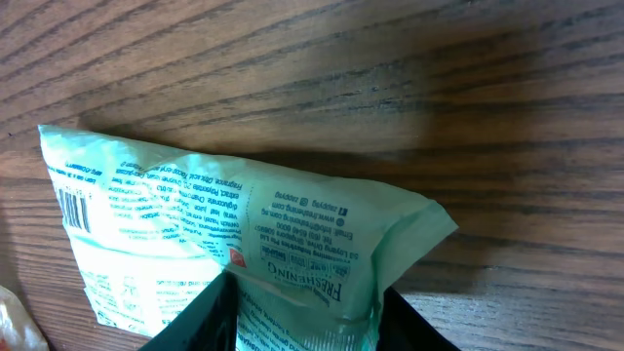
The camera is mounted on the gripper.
estimated depth of the spot at (189, 215): 9.0 centimetres
the spot at (402, 42) vs the barcode @ (72, 205) closest: the spot at (402, 42)
3D distance between the barcode @ (72, 205) and the spot at (489, 46): 13.1 centimetres
the spot at (52, 200)-the spot at (533, 100) closer to camera: the spot at (533, 100)
the spot at (380, 92) z-depth: 7.9 centimetres
nearer item, the spot at (489, 46) vs the spot at (149, 194): the spot at (489, 46)
